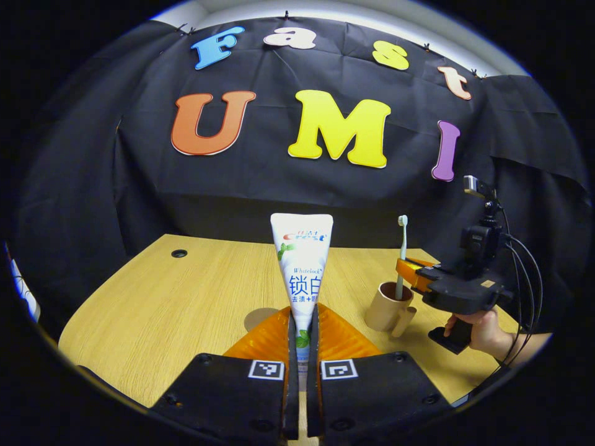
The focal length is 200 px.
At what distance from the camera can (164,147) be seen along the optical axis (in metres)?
0.533

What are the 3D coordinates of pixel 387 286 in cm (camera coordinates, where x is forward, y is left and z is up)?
(33.7, -17.2, -13.9)

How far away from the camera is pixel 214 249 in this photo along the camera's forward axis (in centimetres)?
59.7

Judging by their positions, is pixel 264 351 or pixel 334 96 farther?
pixel 334 96

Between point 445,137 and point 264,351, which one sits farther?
point 445,137

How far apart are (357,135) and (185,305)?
71.9 cm

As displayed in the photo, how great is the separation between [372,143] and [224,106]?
20.58 inches

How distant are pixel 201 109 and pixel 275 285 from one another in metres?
0.682

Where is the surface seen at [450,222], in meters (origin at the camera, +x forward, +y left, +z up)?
(0.705, -0.690, 0.006)

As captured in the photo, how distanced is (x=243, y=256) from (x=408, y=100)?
86.9cm

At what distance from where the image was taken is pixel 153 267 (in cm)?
42.8

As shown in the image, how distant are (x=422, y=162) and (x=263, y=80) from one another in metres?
0.658

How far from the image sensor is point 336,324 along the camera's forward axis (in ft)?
0.344

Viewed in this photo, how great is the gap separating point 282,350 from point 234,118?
689 millimetres

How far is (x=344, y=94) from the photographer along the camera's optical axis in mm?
532

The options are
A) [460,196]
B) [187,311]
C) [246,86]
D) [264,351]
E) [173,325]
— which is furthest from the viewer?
[460,196]

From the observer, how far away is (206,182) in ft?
1.953

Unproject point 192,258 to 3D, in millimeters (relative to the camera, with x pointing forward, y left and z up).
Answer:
(520, 312, -117)

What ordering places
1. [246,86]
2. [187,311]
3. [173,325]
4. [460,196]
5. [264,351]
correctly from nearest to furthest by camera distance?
[264,351] < [173,325] < [187,311] < [246,86] < [460,196]

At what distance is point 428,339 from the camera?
0.274m

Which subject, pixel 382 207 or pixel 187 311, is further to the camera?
pixel 382 207

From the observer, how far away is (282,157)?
60.0cm

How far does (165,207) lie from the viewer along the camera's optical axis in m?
0.605
